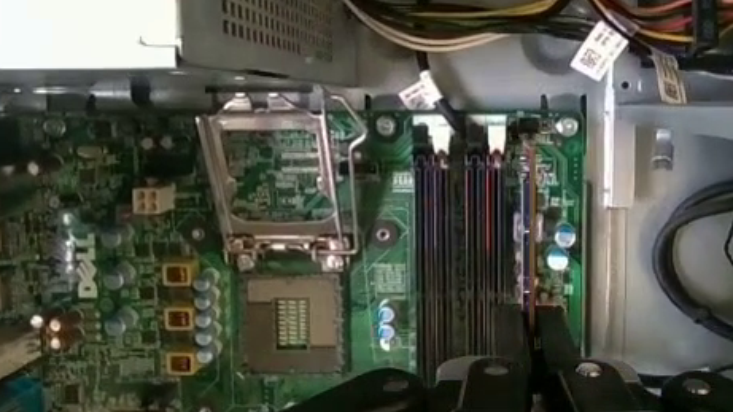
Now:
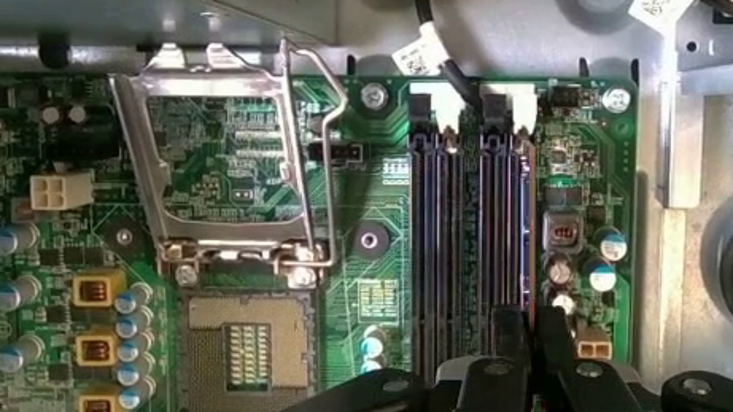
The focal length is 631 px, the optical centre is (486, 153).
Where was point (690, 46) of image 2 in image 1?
[624, 85]
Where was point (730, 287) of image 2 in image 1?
[661, 268]
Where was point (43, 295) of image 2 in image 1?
[137, 278]
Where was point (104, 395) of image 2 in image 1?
[185, 352]
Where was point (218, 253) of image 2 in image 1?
[270, 245]
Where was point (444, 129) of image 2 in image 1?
[438, 151]
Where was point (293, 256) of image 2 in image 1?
[326, 247]
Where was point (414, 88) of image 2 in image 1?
[415, 120]
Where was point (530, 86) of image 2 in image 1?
[502, 117]
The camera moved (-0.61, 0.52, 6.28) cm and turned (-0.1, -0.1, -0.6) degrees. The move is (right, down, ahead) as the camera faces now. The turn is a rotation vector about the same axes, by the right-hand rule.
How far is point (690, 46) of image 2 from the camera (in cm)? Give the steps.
Same point in image 1: (624, 85)
Lens distortion: small
With the camera's turn undone = (624, 85) rotated by (0.1, 0.1, 0.6) degrees = (626, 85)
Parallax in x = 626 - 690 = -64 px
Pixels from centre = 626 - 486 = 140 px
Depth = (focal length × move right - pixels from centre × move ahead) / parallax = (631 × (-0.61) - 140 × 6.28) / (-64) = (-384.91 - 879.2) / (-64) = -1264.11 / (-64) = 19.8 cm
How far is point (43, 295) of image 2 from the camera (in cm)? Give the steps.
Same point in image 1: (137, 278)
Lens distortion: small
With the camera's turn undone = (137, 278) rotated by (0.1, 0.1, 0.6) degrees = (137, 273)
Parallax in x = 137 - 43 = 94 px
Pixels from centre = 137 - 486 = -349 px
Depth = (focal length × move right - pixels from centre × move ahead) / parallax = (631 × (-0.61) - (-349) × 6.28) / 94 = (-384.91 - (-2191.72)) / 94 = 1806.81 / 94 = 19.2 cm
